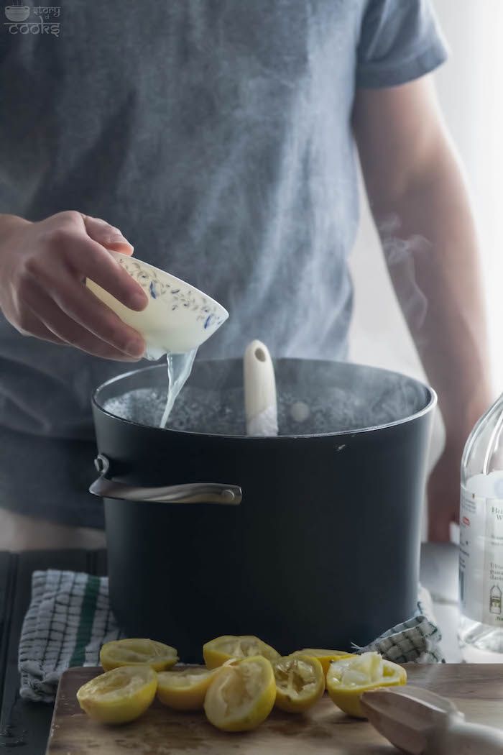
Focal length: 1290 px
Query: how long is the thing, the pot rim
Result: Approx. 285 mm.
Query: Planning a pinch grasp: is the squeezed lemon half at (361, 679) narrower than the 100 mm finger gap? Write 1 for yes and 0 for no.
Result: 1
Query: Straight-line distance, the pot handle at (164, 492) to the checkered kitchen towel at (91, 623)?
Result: Approx. 225 mm.
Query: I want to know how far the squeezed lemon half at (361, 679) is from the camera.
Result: Approx. 990 mm.
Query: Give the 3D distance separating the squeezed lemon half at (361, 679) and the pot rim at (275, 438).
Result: Approx. 196 mm.
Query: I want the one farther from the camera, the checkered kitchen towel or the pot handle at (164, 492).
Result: The checkered kitchen towel.
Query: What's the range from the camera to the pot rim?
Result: Approx. 1009 mm.
